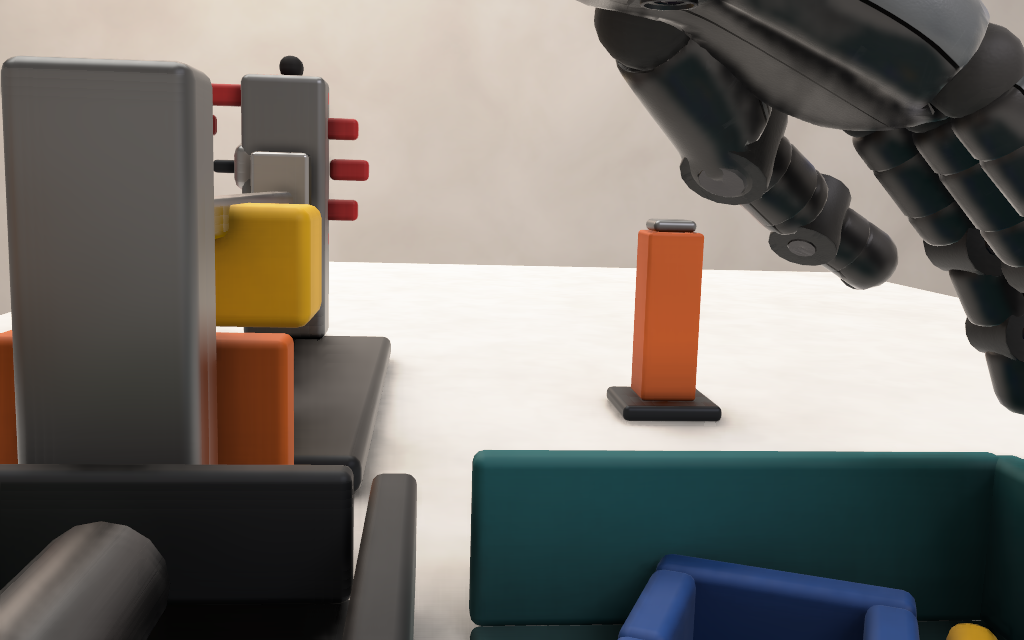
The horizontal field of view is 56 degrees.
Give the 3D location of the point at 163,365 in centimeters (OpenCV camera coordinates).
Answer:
(-9.6, 1.2, 26.5)

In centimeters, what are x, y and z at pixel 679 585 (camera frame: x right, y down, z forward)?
(3.9, 6.2, 22.5)

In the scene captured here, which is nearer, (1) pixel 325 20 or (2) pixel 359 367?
(2) pixel 359 367

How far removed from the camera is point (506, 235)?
2705 mm

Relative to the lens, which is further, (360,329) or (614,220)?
(614,220)

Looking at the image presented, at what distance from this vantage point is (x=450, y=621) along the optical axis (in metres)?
0.26

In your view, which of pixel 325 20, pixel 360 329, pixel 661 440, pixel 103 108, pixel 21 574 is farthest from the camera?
pixel 325 20

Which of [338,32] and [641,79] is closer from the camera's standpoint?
[641,79]

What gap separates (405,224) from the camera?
8.785ft

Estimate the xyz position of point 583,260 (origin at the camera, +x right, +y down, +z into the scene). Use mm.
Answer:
(202, -168, 2734)

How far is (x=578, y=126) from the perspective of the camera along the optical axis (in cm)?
267.9

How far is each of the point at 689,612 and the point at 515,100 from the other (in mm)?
2522

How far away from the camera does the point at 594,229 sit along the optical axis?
272.4cm

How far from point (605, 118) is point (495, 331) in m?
2.03

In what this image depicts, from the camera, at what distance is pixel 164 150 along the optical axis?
0.844 feet

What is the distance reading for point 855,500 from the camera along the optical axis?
0.815 feet

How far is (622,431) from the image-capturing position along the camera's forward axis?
1.505 feet

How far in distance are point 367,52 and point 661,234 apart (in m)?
2.28

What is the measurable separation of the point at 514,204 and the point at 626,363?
2.09m

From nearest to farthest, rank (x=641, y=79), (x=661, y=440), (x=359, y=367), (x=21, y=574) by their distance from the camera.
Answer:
(x=21, y=574)
(x=641, y=79)
(x=661, y=440)
(x=359, y=367)

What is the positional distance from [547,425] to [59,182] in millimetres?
265

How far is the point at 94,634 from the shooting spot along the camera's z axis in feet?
0.55

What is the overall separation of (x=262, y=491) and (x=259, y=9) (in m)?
2.56
